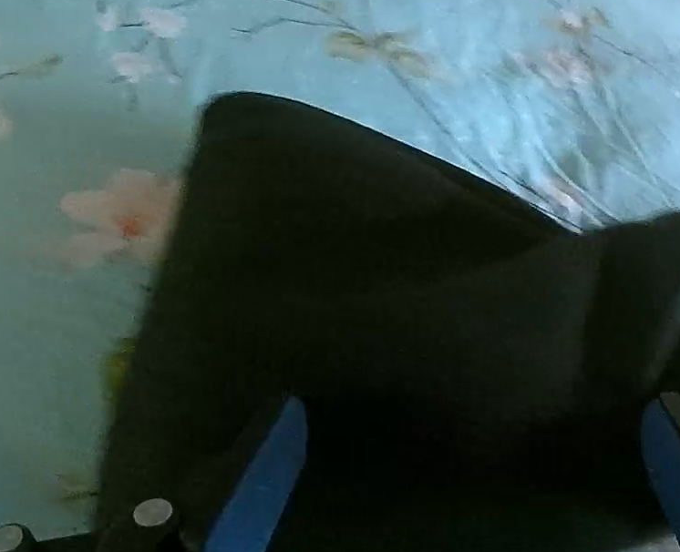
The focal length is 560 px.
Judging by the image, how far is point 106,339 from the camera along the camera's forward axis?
0.191 meters

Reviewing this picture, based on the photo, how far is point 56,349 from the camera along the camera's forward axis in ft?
0.600

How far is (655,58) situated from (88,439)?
50.8 centimetres

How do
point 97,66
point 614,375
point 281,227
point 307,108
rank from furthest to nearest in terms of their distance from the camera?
point 97,66
point 307,108
point 281,227
point 614,375

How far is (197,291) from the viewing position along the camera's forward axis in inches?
6.18

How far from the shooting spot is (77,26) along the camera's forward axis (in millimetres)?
273

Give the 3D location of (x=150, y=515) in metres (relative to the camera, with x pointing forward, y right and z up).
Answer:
(0.079, -0.031, -0.037)

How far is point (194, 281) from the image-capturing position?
0.521 ft

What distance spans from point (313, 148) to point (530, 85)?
0.803ft

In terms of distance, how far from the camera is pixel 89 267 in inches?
8.05

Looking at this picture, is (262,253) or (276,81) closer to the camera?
(262,253)

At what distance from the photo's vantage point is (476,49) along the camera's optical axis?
36.5 centimetres

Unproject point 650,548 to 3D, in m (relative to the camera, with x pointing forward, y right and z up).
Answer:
(0.188, 0.121, -0.117)

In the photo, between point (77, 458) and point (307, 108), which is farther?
point (307, 108)

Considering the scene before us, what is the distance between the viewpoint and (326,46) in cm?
31.6

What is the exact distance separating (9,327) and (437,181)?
16.4 cm

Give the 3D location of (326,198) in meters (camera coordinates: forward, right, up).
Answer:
(0.174, -0.004, 0.024)

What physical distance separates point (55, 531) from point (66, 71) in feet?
0.708

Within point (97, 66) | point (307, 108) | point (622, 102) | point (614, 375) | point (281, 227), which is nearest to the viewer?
point (614, 375)

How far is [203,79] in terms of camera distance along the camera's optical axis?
0.277m

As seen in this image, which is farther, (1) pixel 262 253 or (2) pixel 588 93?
(2) pixel 588 93

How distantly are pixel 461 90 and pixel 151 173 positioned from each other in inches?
7.72

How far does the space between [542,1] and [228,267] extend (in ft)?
1.373
